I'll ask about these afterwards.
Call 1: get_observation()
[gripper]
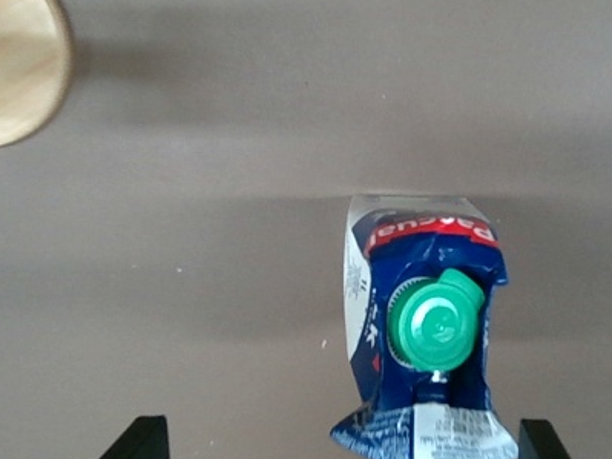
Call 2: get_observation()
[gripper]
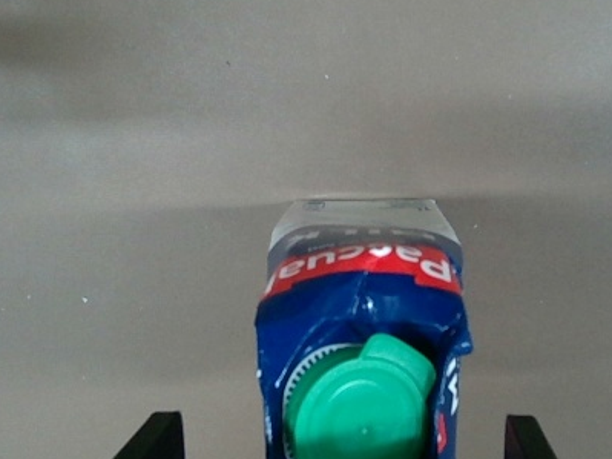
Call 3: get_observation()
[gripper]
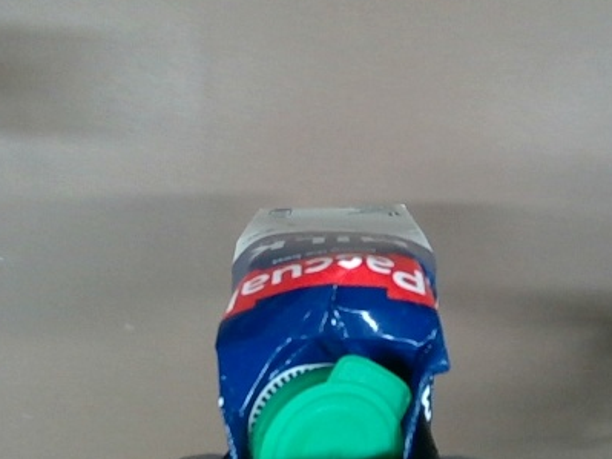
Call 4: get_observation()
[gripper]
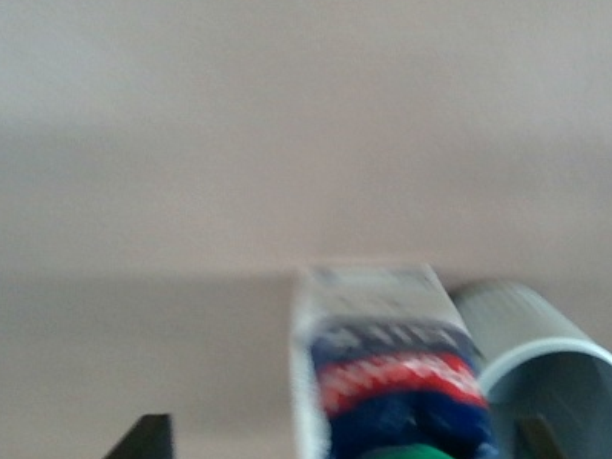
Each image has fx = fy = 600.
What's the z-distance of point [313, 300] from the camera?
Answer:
29.1cm
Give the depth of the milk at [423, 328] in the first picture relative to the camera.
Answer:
19.5cm
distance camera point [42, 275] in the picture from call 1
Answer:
42.2cm
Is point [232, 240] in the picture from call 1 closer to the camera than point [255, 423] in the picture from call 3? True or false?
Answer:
false
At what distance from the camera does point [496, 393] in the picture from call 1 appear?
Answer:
40.5cm
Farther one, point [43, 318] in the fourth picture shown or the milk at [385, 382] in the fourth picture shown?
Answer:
point [43, 318] in the fourth picture shown
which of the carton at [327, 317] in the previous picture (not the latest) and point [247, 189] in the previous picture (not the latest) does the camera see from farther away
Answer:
point [247, 189] in the previous picture (not the latest)
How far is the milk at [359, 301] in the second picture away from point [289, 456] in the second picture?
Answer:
3.7cm
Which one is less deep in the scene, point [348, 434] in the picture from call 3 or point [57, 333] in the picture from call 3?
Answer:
point [348, 434] in the picture from call 3
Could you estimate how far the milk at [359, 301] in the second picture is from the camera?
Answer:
13.7cm
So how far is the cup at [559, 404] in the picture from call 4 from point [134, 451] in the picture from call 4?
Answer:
26.5cm
